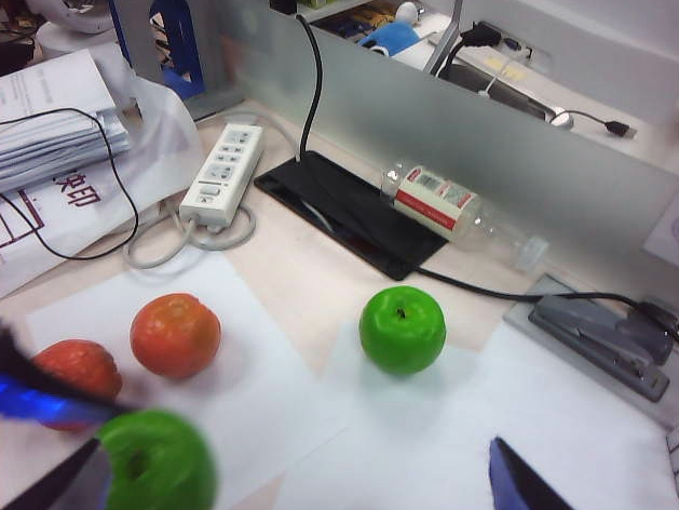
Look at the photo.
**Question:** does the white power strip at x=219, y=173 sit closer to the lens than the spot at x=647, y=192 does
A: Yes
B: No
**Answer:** B

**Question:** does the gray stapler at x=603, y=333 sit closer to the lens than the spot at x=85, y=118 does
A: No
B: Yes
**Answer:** B

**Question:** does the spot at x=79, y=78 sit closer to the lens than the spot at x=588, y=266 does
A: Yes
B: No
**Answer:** B

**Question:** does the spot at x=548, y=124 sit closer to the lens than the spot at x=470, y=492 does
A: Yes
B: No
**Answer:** B

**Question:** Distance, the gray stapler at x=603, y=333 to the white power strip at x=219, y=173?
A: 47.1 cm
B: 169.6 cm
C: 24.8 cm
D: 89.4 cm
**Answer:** A

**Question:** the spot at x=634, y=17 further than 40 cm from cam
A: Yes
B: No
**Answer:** A

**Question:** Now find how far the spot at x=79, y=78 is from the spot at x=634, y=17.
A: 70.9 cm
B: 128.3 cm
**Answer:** A

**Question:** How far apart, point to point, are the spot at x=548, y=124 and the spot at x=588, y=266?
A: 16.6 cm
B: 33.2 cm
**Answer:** A

